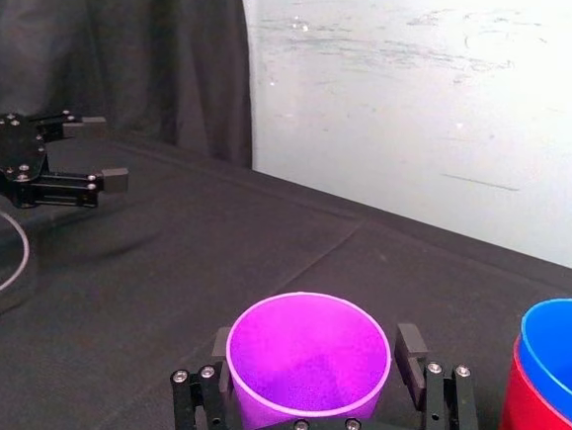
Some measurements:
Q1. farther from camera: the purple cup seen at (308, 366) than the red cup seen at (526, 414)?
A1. yes

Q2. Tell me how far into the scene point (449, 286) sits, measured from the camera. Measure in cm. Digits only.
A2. 32.1

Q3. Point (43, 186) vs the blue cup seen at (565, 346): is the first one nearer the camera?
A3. no

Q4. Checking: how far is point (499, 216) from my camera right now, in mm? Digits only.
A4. 647

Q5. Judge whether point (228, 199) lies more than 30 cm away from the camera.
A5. yes

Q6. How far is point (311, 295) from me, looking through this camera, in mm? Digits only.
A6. 177

